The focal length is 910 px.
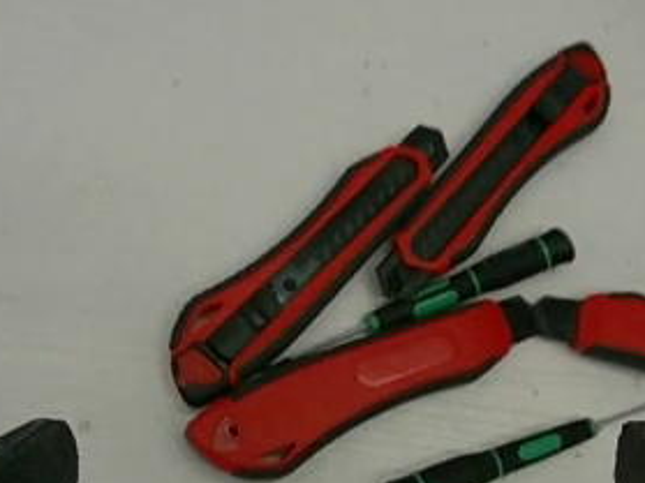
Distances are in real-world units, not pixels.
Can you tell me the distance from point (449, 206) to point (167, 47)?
0.142 metres

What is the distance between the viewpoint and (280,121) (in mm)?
408

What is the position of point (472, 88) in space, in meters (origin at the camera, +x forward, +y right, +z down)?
(0.428, 0.071, -0.070)

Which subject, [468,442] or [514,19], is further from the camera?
[514,19]

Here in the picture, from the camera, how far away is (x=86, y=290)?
37.1 cm

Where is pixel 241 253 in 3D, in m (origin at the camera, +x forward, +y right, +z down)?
(0.386, -0.034, 0.006)

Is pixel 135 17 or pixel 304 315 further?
pixel 135 17

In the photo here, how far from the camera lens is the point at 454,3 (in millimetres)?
441

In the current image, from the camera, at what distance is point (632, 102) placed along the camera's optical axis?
17.29 inches

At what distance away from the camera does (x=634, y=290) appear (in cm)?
40.7

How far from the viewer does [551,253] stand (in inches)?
15.38

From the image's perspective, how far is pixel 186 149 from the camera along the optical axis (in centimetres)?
39.7

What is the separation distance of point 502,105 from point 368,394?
0.148m

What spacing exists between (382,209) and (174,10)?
0.431ft

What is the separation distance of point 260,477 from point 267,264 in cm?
8.5

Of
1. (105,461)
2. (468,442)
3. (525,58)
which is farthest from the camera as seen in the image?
(525,58)

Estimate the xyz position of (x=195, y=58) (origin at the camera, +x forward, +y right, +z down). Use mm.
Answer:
(411, -55, -79)

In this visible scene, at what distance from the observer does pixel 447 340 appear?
370 millimetres

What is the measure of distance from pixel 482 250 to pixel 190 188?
0.426 ft

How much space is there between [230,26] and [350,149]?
7.7 cm

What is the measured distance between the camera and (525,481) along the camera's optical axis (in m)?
0.372

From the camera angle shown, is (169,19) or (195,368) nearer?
(195,368)

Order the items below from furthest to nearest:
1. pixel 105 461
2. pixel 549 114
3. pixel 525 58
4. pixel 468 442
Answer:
1. pixel 525 58
2. pixel 549 114
3. pixel 468 442
4. pixel 105 461
